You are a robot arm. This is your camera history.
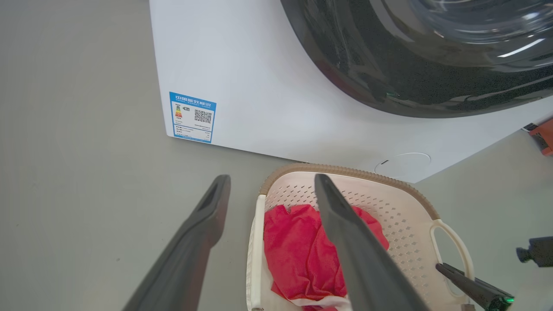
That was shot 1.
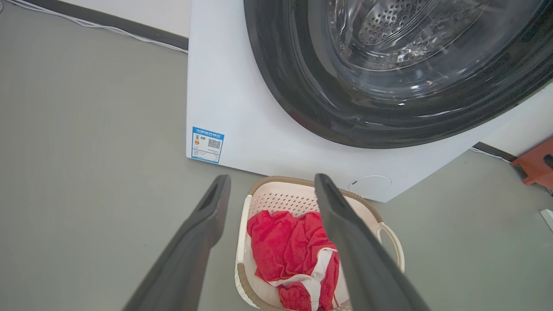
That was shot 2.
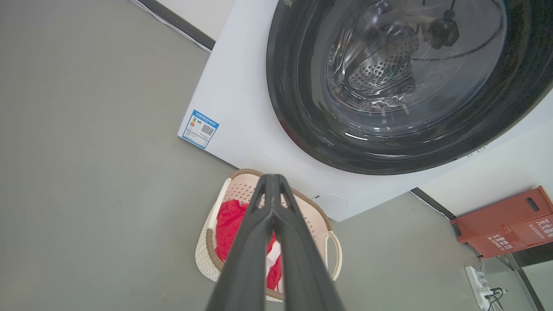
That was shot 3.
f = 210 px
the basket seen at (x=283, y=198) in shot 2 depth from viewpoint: 50 centimetres
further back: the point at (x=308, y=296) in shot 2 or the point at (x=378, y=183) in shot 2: the point at (x=378, y=183) in shot 2
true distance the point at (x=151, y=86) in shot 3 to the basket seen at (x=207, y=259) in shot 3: 55 centimetres
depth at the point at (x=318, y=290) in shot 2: 38 centimetres
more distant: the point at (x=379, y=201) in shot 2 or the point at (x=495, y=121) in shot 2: the point at (x=379, y=201) in shot 2
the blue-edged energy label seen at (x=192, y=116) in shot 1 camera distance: 38 centimetres
